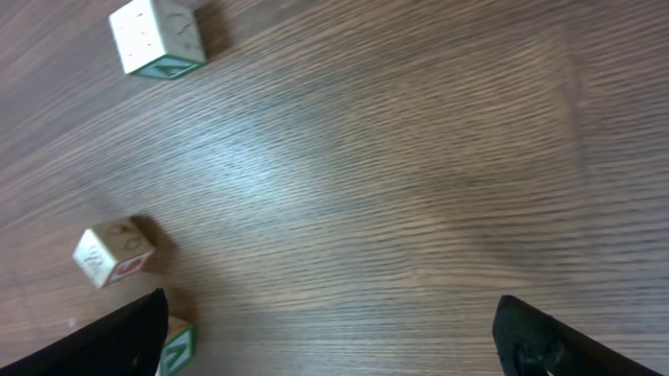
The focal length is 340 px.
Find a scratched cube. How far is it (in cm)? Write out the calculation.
Pixel: (115, 250)
Edge pixels: (92, 227), (130, 274)
Size in pixels = √((130 - 92)² + (274 - 227)²) = 60 px
True size ≈ 4.0 cm
Distance = focal length · true size / size in pixels = 340 · 4.0 / 60 = 22.7 cm
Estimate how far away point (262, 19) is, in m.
0.172
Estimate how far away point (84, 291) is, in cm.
27.3
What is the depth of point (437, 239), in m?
0.159
